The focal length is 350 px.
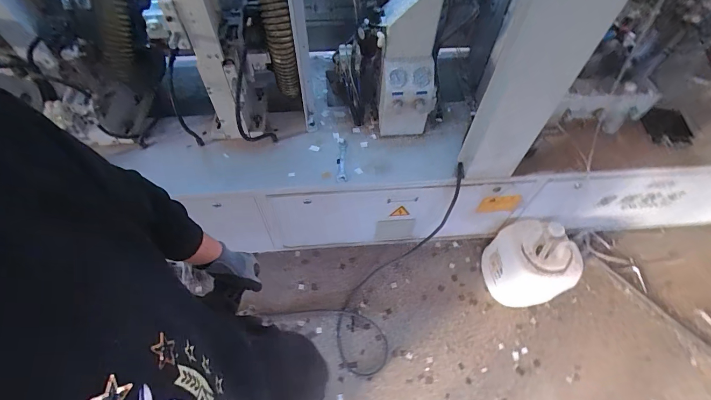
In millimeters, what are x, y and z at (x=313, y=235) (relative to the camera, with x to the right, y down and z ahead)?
(-167, 143, 1392)

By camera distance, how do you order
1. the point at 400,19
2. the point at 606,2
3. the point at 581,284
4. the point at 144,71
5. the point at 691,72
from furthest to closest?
the point at 581,284 → the point at 691,72 → the point at 144,71 → the point at 400,19 → the point at 606,2

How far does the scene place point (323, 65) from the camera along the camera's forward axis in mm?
1433

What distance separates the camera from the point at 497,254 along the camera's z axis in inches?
56.50

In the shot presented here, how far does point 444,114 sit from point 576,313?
104.5 cm

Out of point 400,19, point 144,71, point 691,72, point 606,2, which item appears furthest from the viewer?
point 691,72

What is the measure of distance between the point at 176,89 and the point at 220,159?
0.936 feet

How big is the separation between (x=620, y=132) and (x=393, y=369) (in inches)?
48.05

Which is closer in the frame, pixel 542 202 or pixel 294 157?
pixel 294 157

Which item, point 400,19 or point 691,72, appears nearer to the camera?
point 400,19

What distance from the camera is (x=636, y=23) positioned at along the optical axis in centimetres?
109.4

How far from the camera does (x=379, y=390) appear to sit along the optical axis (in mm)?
1355

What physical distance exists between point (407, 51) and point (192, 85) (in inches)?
28.52

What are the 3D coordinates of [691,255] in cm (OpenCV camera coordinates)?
(157.5, 26.1, 162.8)

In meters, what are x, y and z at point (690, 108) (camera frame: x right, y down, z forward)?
(1.291, -0.351, 1.337)

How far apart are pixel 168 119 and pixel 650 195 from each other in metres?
1.79

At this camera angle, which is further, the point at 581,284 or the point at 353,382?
the point at 581,284

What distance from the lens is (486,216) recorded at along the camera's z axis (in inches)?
53.72

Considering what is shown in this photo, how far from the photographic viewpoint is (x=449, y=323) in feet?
4.85

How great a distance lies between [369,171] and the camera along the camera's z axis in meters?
1.15

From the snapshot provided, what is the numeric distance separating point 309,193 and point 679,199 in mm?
1425

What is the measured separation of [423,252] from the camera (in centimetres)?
161.1

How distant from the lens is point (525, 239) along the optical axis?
1322mm
